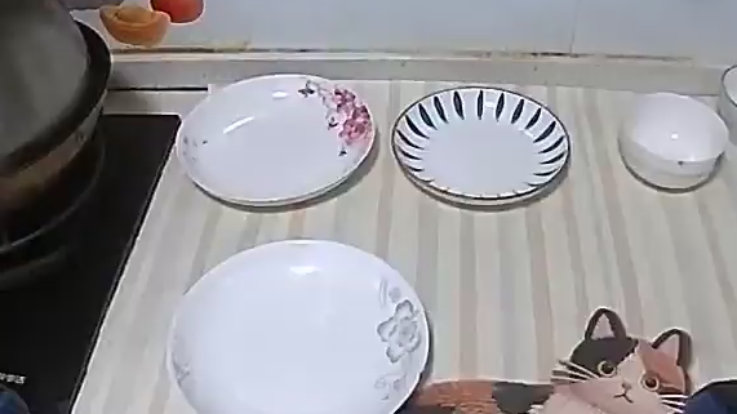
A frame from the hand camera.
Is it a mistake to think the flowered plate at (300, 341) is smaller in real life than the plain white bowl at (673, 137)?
yes
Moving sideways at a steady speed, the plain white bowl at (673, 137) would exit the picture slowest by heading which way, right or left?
left
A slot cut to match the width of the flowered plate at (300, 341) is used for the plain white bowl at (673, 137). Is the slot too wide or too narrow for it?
too wide
